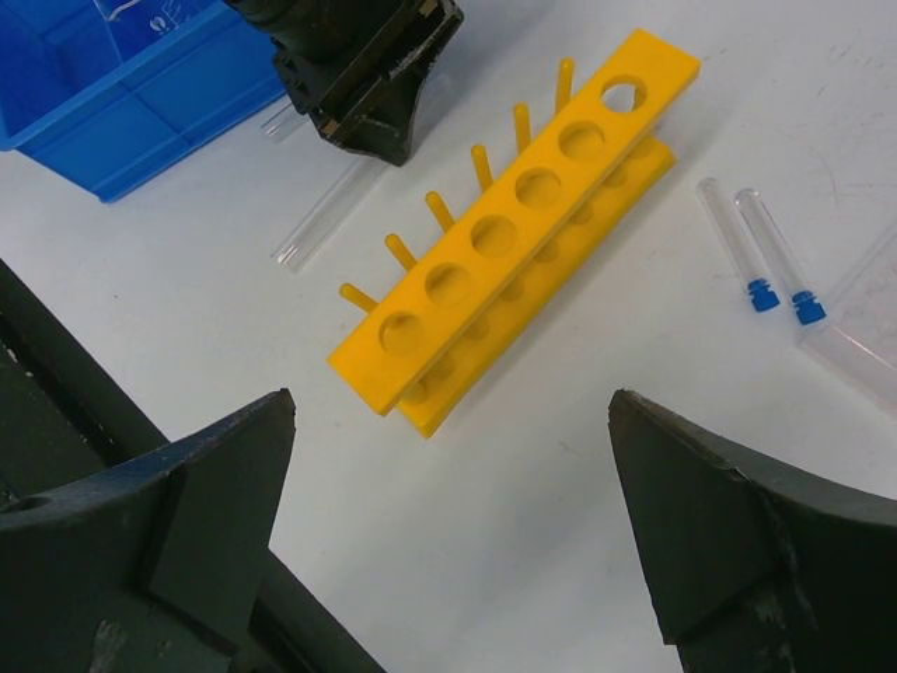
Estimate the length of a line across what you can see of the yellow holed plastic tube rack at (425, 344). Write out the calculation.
Real span: about 22.9 cm
Edge pixels: (357, 393), (668, 44)
Apparent span = sqrt((668 - 357)^2 + (393 - 44)^2) = 467 px
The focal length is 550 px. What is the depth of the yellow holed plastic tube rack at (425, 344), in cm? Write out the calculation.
Distance = focal length * real span / apparent span = 550 * 22.9 / 467 = 27.0 cm
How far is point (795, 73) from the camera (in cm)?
34.7
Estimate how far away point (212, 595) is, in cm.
10.0
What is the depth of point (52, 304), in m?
0.43
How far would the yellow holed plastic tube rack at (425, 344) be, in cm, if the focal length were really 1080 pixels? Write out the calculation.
Distance = focal length * real span / apparent span = 1080 * 22.9 / 467 = 53.0 cm
